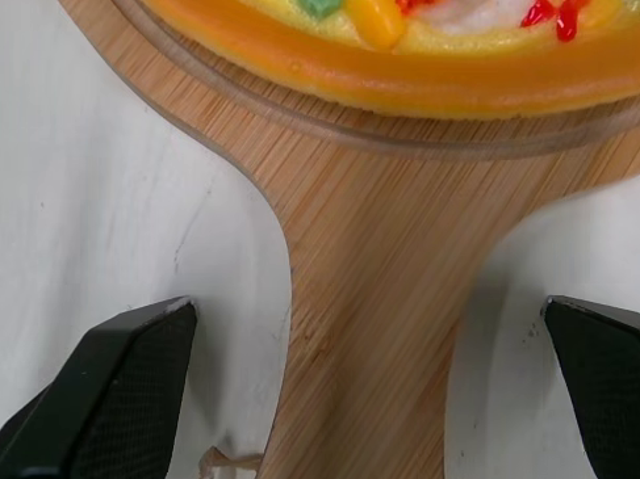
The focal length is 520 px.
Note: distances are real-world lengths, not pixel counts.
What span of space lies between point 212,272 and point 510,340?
6.1cm

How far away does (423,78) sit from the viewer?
0.084m

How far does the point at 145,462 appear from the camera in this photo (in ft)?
0.238

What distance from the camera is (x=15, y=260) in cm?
10.9

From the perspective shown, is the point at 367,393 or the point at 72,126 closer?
the point at 367,393

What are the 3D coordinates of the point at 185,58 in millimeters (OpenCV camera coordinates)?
(-27, -36, 105)

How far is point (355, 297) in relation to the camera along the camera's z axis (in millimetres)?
95

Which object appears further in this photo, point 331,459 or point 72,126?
point 72,126

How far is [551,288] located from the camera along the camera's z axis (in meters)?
0.101

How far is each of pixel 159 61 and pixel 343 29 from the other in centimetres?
4.0

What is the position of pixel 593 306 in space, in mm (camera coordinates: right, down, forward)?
(47, 12, 87)

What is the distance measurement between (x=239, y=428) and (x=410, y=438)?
32 mm

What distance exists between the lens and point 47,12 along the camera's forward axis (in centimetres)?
11.8

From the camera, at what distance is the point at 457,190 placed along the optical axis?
98mm

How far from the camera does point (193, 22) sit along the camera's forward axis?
90 millimetres

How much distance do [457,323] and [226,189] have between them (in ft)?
0.178

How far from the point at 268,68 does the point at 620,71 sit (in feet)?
0.191

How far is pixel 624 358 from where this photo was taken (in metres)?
0.074

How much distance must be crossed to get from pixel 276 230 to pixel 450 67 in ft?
0.148

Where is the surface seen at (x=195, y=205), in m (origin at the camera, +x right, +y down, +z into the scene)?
(-0.026, -0.007, 0.109)
